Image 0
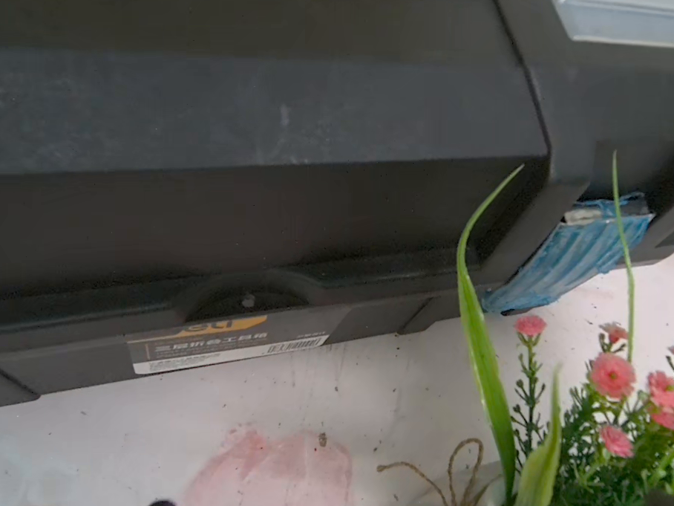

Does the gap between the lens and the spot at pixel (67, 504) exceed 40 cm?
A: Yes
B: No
B
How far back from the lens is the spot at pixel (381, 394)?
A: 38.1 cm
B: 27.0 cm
B
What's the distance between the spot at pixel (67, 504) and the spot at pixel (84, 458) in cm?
1.8 cm
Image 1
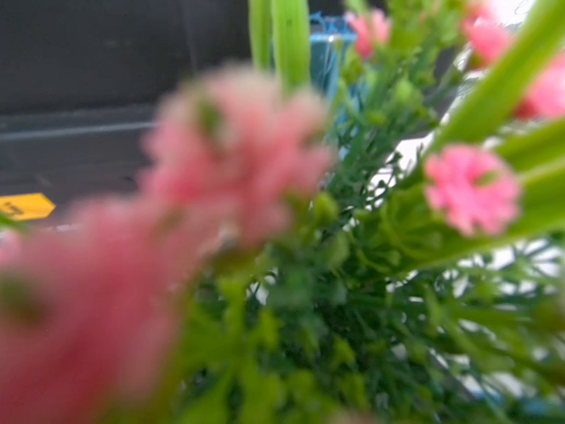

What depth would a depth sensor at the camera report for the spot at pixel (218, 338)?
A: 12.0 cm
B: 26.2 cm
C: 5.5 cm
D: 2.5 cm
C
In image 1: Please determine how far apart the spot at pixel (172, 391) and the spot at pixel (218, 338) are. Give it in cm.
1.8 cm
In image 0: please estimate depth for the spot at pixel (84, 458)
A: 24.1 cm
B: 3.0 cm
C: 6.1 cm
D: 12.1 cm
A
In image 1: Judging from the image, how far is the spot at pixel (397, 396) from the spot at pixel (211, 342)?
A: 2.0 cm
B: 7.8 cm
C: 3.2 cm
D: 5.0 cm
D
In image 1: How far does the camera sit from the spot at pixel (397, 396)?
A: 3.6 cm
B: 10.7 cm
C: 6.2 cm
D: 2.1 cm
C
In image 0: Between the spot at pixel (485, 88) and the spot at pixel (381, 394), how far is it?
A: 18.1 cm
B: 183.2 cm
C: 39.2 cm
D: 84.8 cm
A
